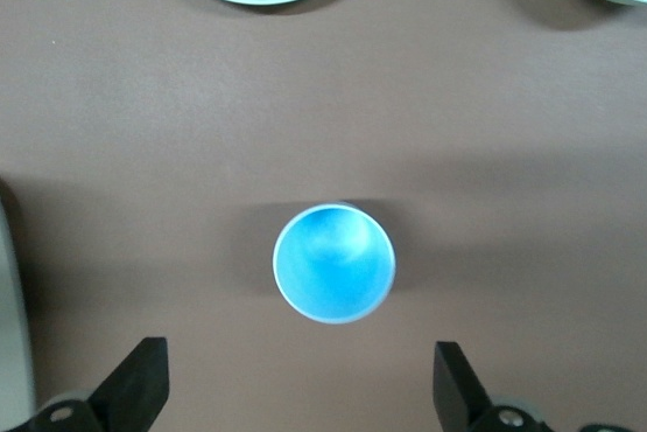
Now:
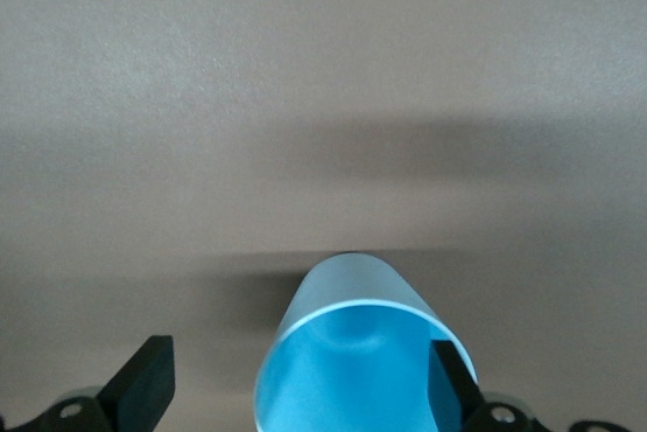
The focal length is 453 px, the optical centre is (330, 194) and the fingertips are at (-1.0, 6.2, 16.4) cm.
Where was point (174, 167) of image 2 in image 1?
[224, 150]
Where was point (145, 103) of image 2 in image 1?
[206, 111]
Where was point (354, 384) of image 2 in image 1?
[337, 281]
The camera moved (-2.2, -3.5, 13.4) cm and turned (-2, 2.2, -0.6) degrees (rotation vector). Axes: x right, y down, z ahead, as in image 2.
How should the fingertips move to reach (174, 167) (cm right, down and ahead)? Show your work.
Match in image 1: (224, 150)
Lens distortion: small
Without the rotation = (224, 150) rotated by (2, -2.2, 0.6) degrees = (206, 132)
Disparity in y = 132 - 167 = -35 px
Pixels from centre = 132 - 194 = -62 px
Depth = (focal length · move down - pixels from centre · move ahead) / disparity = (453 · (-3.5) - (-62) · 13.4) / (-35) = (-1585.5 - (-830.8)) / (-35) = -754.7 / (-35) = 21.6 cm
Right of the camera = (x - centre x) · depth / focal length = (174 - 330) · 21.6 / 453 = -7.4 cm
Down from the camera = (y - centre y) · depth / focal length = (167 - 194) · 21.6 / 453 = -1.3 cm
From the fingertips = (right, down, depth) - fingertips = (-7.4, -1.3, 21.6) - (-1.0, 6.2, 16.4) = (-6.4, -7.5, 5.2) cm
Would closing now pinch that exact spot? no
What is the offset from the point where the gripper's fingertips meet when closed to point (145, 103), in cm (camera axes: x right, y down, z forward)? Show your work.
Match in image 1: (206, 111)
Lens distortion: small
Without the rotation = (206, 111) rotated by (2, -2.2, 0.6) degrees = (187, 92)
Disparity in x = 187 - 145 = 42 px
Pixels from centre = 187 - 330 = -143 px
Depth = (focal length · move right - pixels from centre · move ahead) / disparity = (453 · (-2.2) - (-143) · 13.4) / 42 = (-996.6 - (-1916.2)) / 42 = 919.6 / 42 = 21.9 cm
Right of the camera = (x - centre x) · depth / focal length = (145 - 330) · 21.9 / 453 = -8.9 cm
Down from the camera = (y - centre y) · depth / focal length = (103 - 194) · 21.9 / 453 = -4.4 cm
From the fingertips = (right, down, depth) - fingertips = (-8.9, -4.4, 21.9) - (-1.0, 6.2, 16.4) = (-7.9, -10.6, 5.5) cm
Would closing now pinch that exact spot? no
